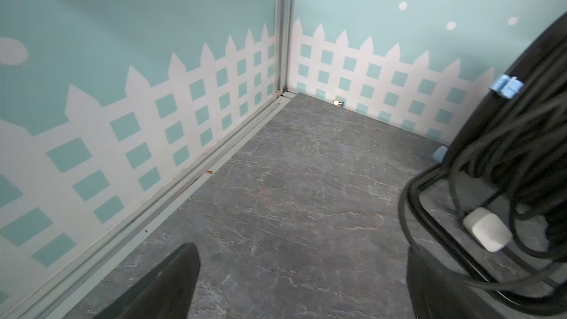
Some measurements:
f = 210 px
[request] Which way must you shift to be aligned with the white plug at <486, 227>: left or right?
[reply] Right!
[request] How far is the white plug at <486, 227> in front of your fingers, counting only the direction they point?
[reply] Still 140 millimetres.
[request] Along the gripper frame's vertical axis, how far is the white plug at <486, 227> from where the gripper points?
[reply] It's 142 millimetres down in the gripper's frame.
